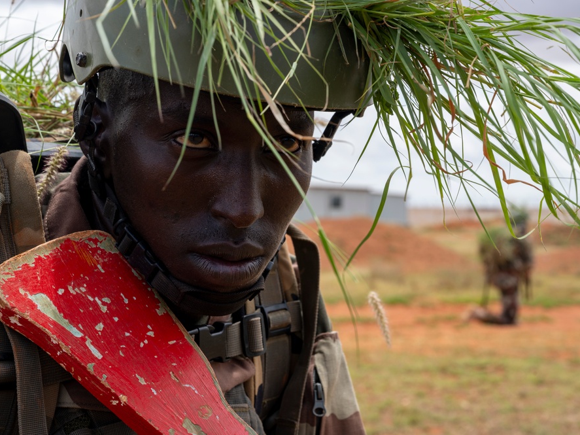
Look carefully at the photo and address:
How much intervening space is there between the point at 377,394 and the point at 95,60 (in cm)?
872

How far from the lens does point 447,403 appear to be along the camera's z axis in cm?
945

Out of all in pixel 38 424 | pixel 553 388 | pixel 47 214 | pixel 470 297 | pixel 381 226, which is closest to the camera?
pixel 38 424

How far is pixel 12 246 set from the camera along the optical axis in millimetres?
1832

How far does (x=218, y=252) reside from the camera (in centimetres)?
176

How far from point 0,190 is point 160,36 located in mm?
650

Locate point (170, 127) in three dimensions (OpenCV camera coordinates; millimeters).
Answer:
(-290, -218, 1729)

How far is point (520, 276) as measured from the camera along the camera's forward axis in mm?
15938

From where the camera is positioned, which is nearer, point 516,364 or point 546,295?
point 516,364

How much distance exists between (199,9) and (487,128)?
0.75 metres

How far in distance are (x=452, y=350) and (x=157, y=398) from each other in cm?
1214

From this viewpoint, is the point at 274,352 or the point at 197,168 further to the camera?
the point at 274,352

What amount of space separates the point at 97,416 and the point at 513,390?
30.4 feet

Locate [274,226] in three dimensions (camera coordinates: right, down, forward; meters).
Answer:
(-0.04, 0.02, 1.86)

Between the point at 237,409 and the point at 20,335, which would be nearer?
the point at 20,335

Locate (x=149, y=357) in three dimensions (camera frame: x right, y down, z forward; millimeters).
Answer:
(-349, 347, 1771)

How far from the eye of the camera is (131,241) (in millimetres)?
1892

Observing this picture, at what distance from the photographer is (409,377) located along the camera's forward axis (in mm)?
10930

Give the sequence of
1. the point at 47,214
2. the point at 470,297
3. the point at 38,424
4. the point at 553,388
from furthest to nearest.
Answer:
1. the point at 470,297
2. the point at 553,388
3. the point at 47,214
4. the point at 38,424

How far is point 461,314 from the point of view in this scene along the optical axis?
59.1ft

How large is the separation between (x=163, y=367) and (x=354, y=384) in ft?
29.4

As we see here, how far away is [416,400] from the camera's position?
378 inches

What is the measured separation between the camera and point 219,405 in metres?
1.80
